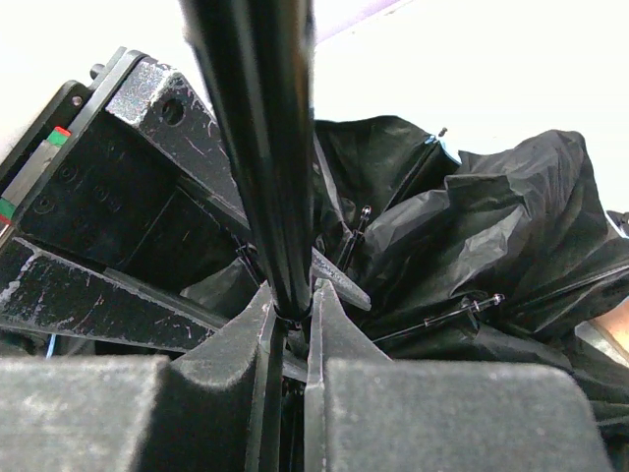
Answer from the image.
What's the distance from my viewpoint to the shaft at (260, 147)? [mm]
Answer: 54 mm
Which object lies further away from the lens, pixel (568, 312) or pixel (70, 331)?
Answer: Pixel (568, 312)
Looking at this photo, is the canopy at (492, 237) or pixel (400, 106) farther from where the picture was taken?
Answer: Pixel (400, 106)
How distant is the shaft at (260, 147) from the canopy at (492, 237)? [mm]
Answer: 262 mm
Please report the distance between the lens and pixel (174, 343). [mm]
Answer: 146 mm
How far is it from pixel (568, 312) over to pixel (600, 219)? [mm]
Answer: 75 mm
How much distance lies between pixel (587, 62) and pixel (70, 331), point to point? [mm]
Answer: 659 mm
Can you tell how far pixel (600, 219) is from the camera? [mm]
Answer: 323 mm
